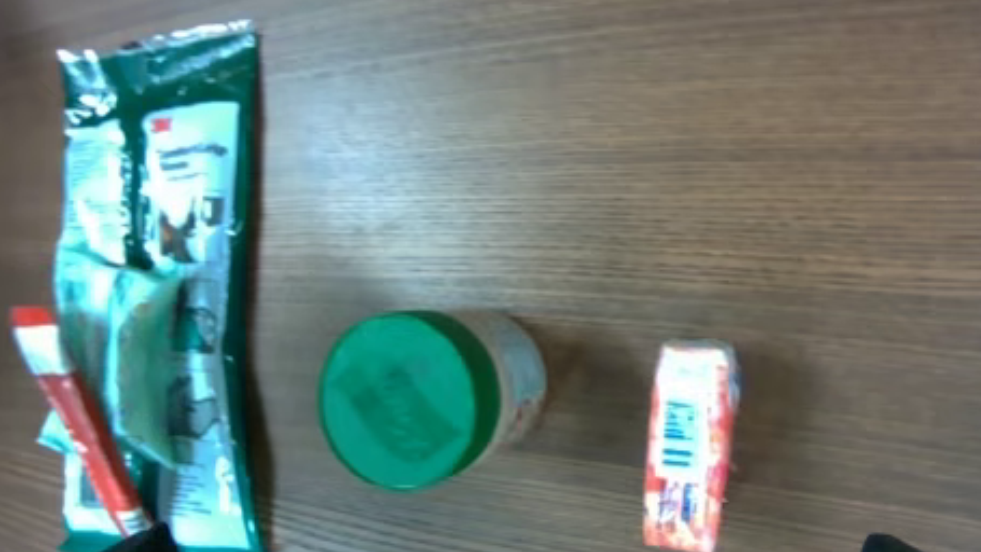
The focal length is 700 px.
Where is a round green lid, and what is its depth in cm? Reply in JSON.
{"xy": [408, 378], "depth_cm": 25.1}
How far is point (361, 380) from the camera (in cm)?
25.8
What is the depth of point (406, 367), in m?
0.252
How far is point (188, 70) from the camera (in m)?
0.382
